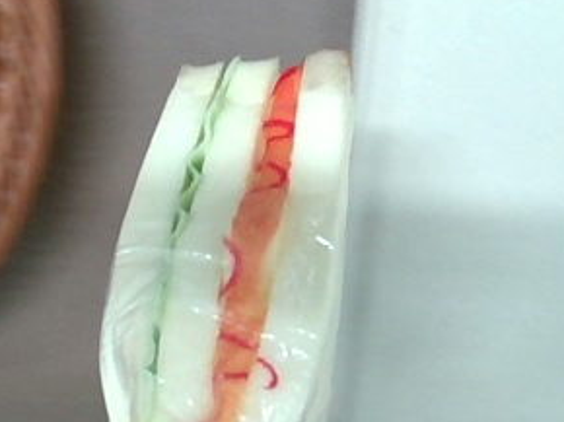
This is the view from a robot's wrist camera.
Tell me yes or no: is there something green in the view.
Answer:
Yes, there is
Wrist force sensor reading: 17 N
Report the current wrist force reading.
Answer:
The wrist force sensor reads 17 N.
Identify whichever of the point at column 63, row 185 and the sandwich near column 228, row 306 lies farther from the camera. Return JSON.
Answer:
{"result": "point at column 63, row 185"}
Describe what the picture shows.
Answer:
A sandwich-like item in clear wrap, with white layers around green and orange-red fillings, stands on a grey surface between a brown curved object and a pale surface.
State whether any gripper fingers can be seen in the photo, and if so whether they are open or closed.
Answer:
No gripper fingers visible
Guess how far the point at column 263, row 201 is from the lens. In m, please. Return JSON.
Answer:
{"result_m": 0.169}
